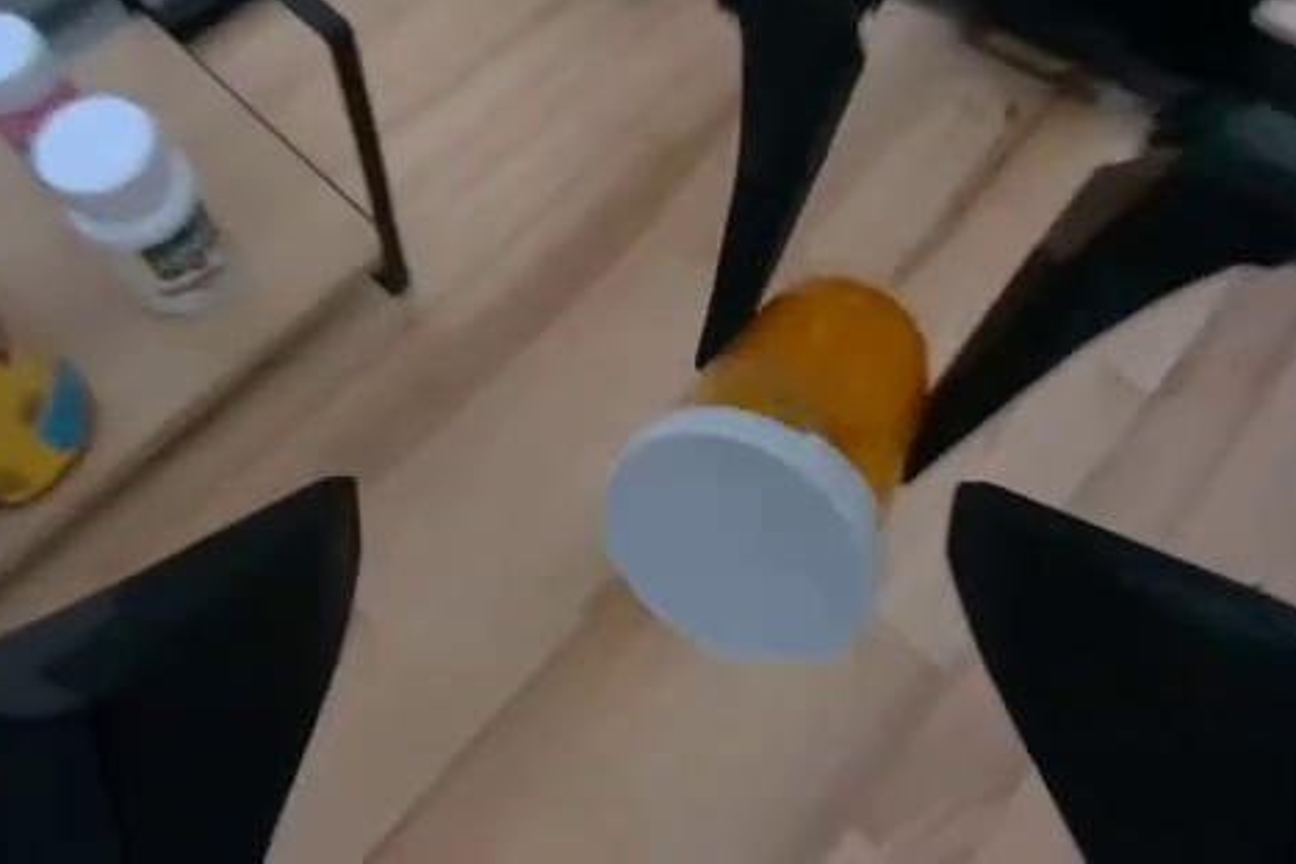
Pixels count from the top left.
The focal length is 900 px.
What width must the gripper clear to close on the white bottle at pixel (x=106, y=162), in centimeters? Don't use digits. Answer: Five centimetres.
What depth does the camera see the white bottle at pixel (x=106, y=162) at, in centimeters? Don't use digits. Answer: Thirty-two centimetres.
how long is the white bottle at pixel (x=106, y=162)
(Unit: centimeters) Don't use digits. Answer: Ten centimetres.
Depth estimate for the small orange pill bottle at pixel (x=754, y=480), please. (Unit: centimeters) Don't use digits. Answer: Thirteen centimetres.
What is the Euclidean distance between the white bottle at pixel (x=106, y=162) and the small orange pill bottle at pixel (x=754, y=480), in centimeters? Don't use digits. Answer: Twenty-nine centimetres.
